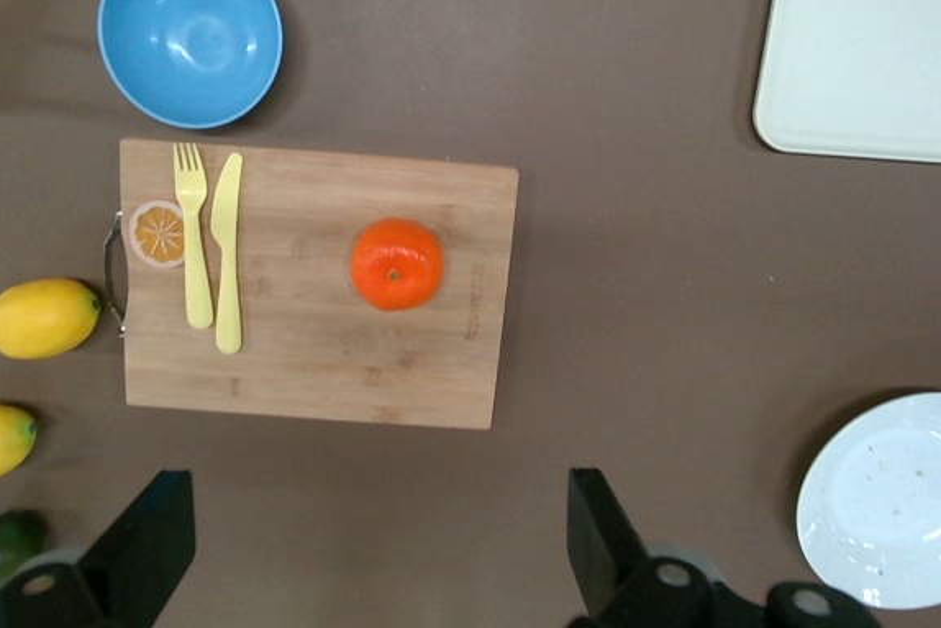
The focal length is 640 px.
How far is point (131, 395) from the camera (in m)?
0.567
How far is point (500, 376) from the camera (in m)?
0.580
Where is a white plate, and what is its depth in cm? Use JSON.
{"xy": [871, 492], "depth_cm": 60.6}
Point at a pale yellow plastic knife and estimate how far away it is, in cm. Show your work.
Location: (227, 194)
Edges: (227, 159), (227, 353)
Apparent span = 353 − 159 = 194 px
Physical span ≈ 16.8 cm
Depth = focal length × physical span / apparent span = 640 × 16.8 / 194 = 55.4 cm
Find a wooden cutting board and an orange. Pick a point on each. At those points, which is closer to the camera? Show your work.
Wooden cutting board: pixel (325, 356), depth ≈ 56.2 cm
Orange: pixel (397, 258), depth ≈ 48.6 cm
Comparison: 48.6 < 56.2
Closer: orange
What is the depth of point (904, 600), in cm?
61.9
